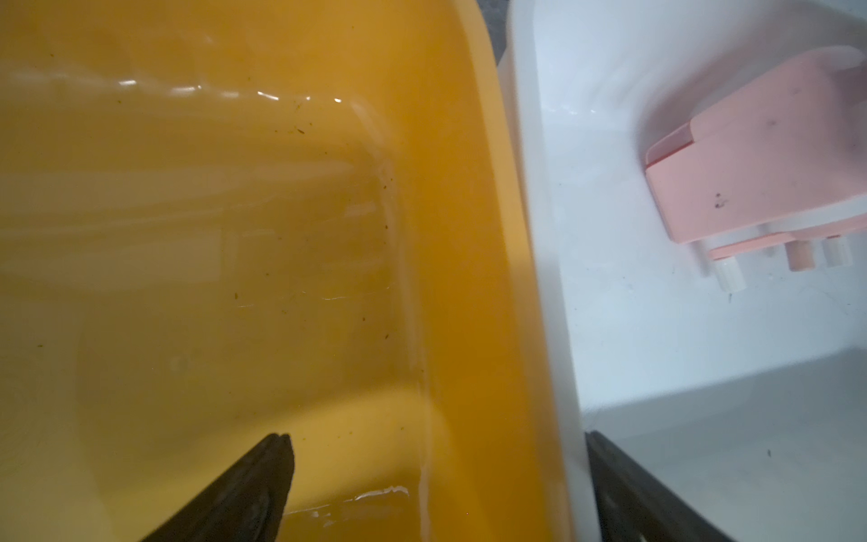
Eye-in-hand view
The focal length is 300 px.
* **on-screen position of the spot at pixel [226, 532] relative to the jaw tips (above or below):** below
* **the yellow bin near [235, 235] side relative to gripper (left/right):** left
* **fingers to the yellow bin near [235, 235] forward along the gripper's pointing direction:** 55 millimeters
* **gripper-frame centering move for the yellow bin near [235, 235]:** left: 80 millimeters, up: 45 millimeters
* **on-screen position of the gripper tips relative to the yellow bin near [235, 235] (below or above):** below
